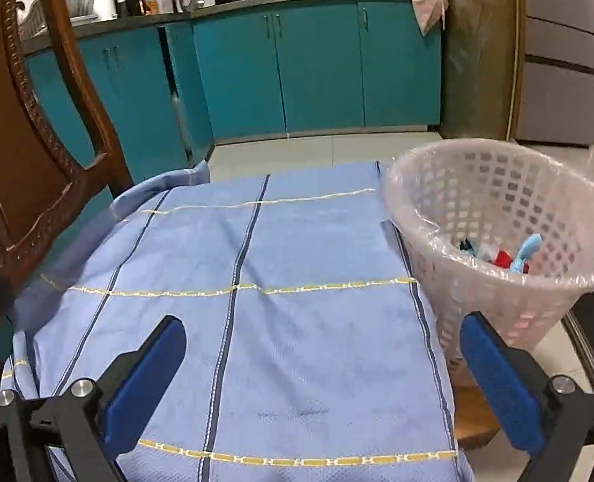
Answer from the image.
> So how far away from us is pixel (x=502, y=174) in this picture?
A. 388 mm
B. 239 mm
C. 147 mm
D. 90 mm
A.
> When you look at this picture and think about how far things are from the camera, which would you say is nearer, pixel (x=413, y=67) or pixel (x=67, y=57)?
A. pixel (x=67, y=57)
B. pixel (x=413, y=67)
A.
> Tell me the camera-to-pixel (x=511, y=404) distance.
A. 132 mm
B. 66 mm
B.
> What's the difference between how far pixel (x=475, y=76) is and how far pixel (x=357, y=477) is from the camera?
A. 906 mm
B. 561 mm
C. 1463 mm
A.
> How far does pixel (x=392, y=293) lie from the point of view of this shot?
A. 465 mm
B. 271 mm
B.
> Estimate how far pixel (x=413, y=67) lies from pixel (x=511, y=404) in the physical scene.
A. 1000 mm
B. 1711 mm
B.
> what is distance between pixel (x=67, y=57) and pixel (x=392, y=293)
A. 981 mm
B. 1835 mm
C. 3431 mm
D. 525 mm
D.
